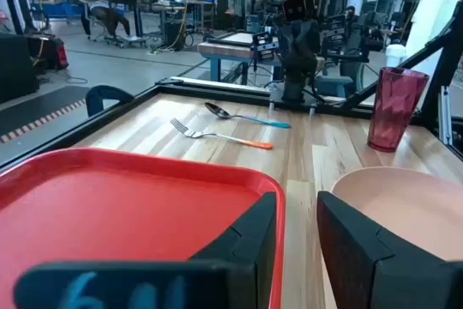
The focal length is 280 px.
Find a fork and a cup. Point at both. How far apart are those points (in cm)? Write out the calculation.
Fork: at (189, 133), depth ≈ 55.6 cm
Cup: at (401, 81), depth ≈ 52.0 cm
Offset across the image ≈ 41.9 cm
Depth offset = 55.6 - 52.0 = 3.6 cm
Straight-line distance = √(offset across the image² + depth offset²) = √(41.9² + 3.6²) = 42.1 cm
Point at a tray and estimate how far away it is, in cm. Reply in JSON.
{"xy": [96, 204], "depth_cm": 34.5}
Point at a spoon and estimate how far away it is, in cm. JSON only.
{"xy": [216, 110], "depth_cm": 65.9}
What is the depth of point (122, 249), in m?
0.290
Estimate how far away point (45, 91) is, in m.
3.068
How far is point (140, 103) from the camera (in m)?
0.673
